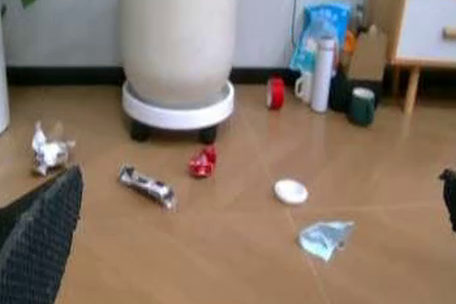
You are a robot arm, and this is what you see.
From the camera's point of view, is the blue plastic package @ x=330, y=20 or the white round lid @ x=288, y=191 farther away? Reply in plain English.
That would be the blue plastic package.
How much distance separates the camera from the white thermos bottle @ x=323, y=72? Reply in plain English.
About 163.9cm.
